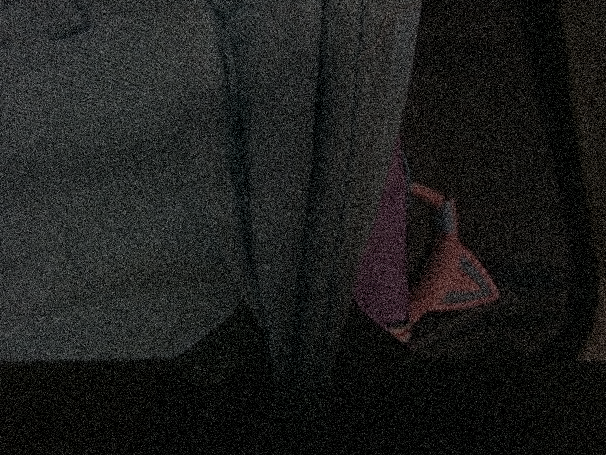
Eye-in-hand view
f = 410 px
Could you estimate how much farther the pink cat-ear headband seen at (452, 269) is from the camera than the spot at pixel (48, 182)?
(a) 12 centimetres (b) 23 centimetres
(a) 12 centimetres
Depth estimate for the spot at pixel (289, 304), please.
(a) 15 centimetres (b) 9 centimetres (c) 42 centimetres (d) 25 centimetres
(b) 9 centimetres
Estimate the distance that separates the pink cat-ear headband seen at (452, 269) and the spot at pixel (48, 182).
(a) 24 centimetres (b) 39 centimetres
(a) 24 centimetres
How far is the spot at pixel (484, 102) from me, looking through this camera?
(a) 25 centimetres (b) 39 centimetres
(a) 25 centimetres
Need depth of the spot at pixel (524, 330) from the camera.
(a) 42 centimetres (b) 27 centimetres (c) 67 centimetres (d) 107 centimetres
(b) 27 centimetres
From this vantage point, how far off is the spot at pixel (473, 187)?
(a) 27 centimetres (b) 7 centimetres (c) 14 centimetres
(a) 27 centimetres
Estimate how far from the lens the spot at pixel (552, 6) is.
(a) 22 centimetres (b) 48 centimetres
(a) 22 centimetres
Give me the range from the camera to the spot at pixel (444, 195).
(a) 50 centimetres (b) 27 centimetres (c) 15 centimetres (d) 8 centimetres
(b) 27 centimetres
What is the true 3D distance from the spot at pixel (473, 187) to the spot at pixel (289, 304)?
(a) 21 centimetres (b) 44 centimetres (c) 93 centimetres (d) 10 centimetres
(a) 21 centimetres
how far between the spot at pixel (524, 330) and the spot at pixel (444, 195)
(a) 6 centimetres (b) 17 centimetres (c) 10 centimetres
(c) 10 centimetres
